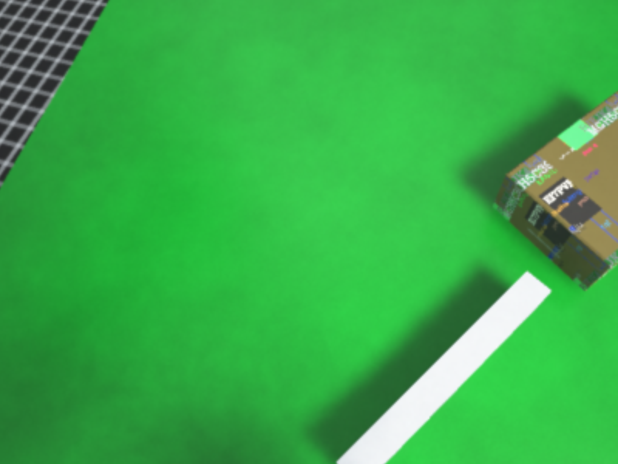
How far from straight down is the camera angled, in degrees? 28
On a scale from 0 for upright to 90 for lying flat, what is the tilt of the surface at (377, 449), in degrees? 90
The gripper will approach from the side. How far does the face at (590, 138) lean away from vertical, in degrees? 90
